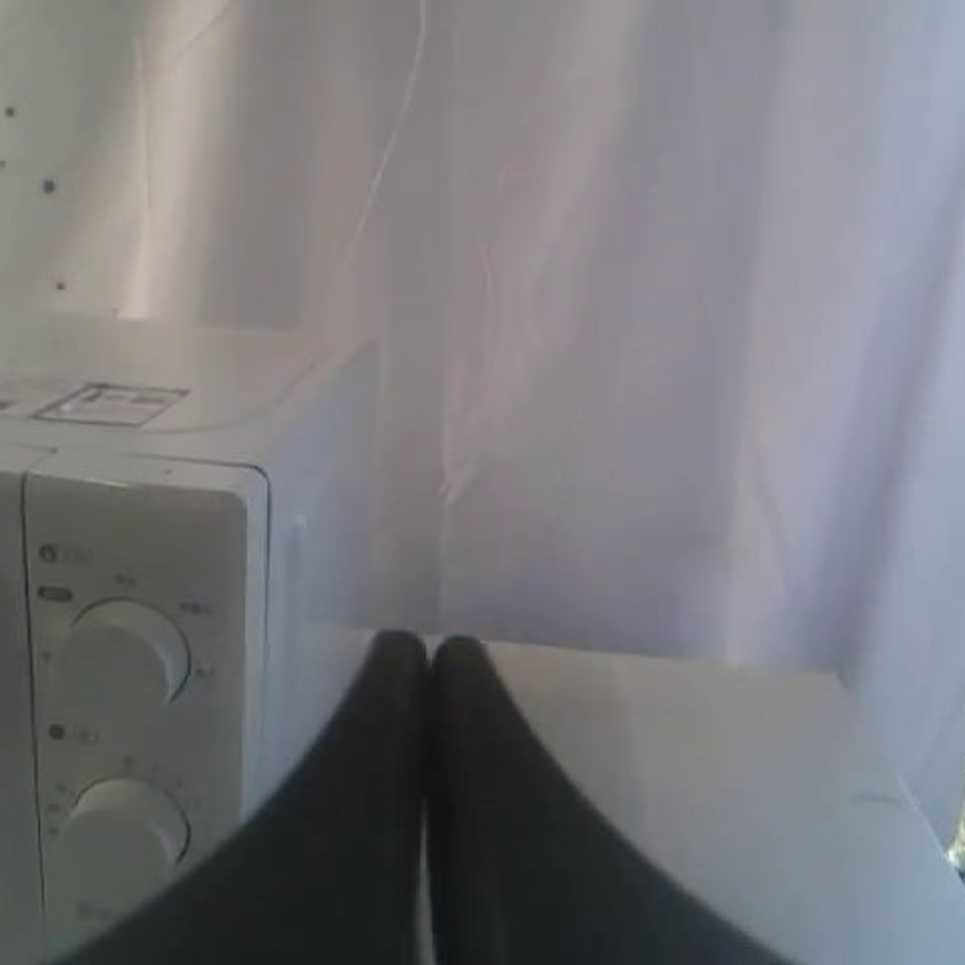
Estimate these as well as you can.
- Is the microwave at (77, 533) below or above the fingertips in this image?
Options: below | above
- above
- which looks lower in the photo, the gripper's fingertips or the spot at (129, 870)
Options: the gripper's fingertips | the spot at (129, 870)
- the spot at (129, 870)
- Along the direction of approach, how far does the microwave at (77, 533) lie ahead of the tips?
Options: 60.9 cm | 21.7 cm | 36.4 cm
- 21.7 cm
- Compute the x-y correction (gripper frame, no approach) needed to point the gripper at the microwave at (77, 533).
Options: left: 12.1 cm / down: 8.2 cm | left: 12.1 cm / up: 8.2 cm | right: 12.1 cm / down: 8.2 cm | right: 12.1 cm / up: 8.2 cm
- left: 12.1 cm / down: 8.2 cm
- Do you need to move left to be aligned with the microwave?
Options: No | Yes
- Yes
